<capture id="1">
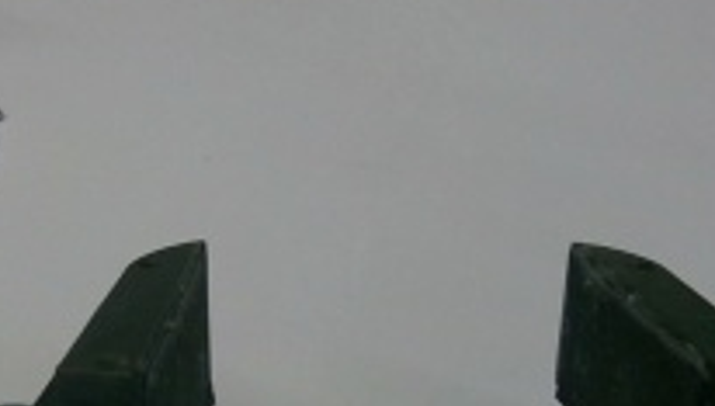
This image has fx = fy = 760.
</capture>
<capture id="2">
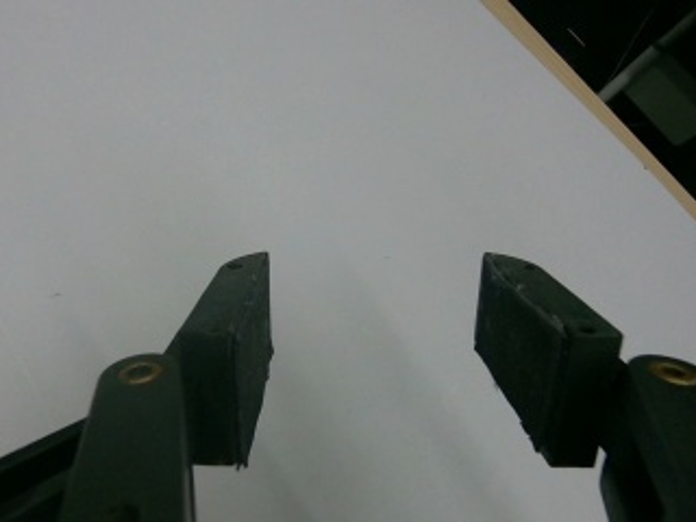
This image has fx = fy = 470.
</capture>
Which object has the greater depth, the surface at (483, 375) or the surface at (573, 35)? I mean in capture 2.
the surface at (573, 35)
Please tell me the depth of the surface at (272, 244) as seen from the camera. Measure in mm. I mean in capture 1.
215 millimeters
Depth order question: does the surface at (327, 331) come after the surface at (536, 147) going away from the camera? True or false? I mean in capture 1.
false
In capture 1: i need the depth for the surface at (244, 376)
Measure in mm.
182 millimeters
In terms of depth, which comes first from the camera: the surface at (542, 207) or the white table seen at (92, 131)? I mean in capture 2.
the white table seen at (92, 131)
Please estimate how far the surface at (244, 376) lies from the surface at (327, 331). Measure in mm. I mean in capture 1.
25 millimeters
